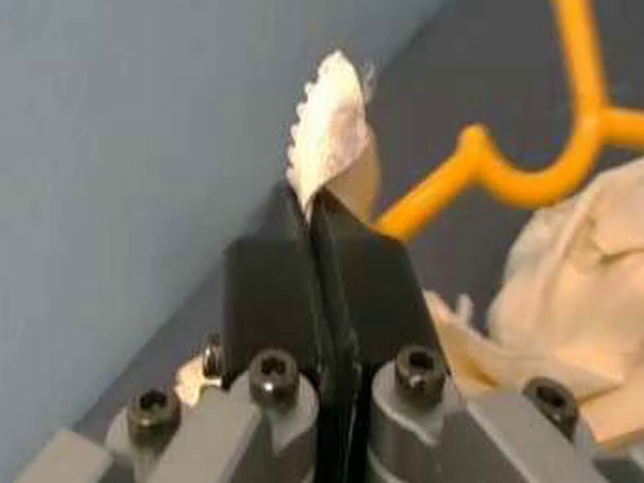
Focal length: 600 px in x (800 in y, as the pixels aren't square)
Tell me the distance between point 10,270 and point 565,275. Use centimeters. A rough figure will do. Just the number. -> 48
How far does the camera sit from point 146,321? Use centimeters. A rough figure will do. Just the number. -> 69
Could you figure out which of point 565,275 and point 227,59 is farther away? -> point 227,59
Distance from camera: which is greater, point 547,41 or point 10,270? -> point 547,41
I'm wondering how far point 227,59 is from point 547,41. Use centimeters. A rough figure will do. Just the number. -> 35
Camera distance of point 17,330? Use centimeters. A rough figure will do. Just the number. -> 57
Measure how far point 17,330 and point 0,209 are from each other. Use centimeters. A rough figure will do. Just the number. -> 11
